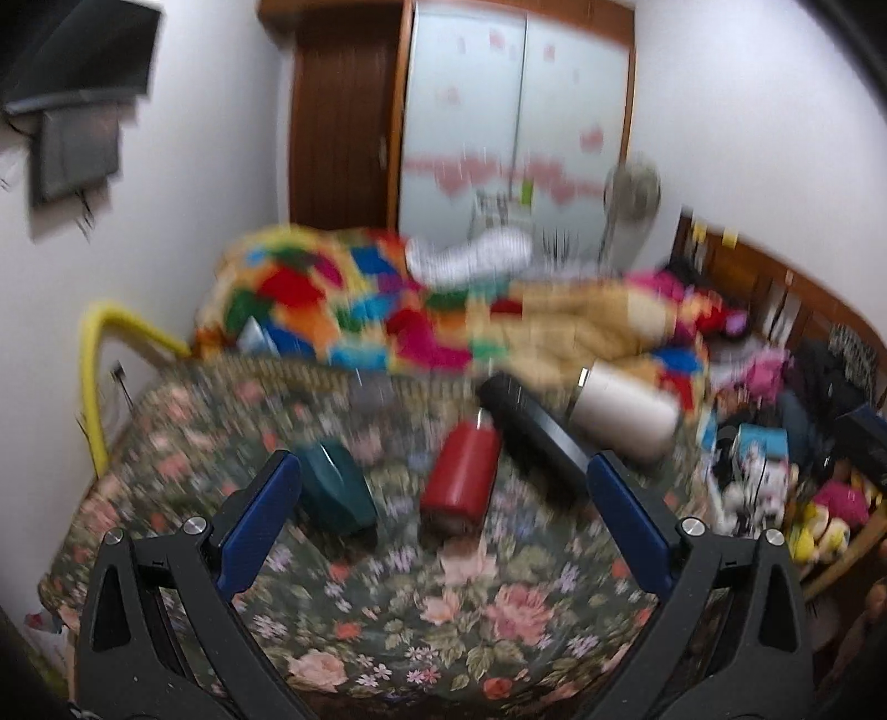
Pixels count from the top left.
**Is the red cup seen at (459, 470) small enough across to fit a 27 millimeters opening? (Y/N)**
N

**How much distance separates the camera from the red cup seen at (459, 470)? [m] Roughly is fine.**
0.30

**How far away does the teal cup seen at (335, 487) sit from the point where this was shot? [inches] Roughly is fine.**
11

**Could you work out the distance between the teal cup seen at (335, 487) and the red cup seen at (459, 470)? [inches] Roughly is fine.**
4

